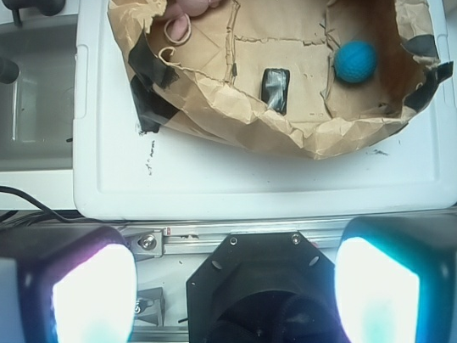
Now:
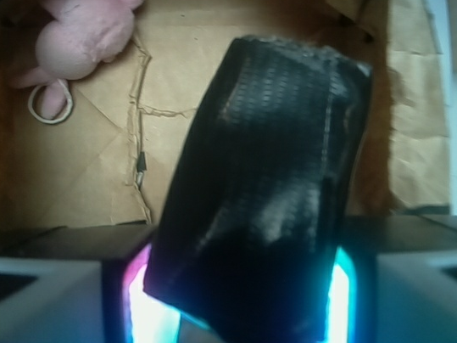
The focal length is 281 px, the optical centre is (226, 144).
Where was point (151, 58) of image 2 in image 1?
[240, 6]
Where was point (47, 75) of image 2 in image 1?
[180, 9]
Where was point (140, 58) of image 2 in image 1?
[233, 5]
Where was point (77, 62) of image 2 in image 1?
[201, 0]
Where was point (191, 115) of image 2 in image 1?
[266, 41]
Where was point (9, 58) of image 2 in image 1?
hidden
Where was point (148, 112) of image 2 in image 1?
[239, 38]
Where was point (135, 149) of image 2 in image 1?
[231, 59]
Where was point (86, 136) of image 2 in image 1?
[198, 52]
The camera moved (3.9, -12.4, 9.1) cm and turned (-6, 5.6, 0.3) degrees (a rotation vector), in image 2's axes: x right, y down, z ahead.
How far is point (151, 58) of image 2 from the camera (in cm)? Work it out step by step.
Same point in image 1: (240, 6)
Lens distortion: small
With the camera's turn undone = (240, 6) rotated by (6, -5.6, -0.3) degrees = (212, -33)
Parallax in y = -33 − 58 = -91 px
Pixels from centre = -33 − 144 = -177 px
Depth = (focal length × move down − pixels from centre × move ahead) ÷ parallax = (281 × (-12.4) − (-177) × 9.1) ÷ (-91) = (-3484.4 − (-1610.7)) ÷ (-91) = -1873.7 ÷ (-91) = 20.6 cm
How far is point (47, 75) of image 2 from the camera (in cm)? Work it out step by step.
Same point in image 1: (180, 9)
Lens distortion: too large to triangulate
Depth by eye ≈ 17.3 cm
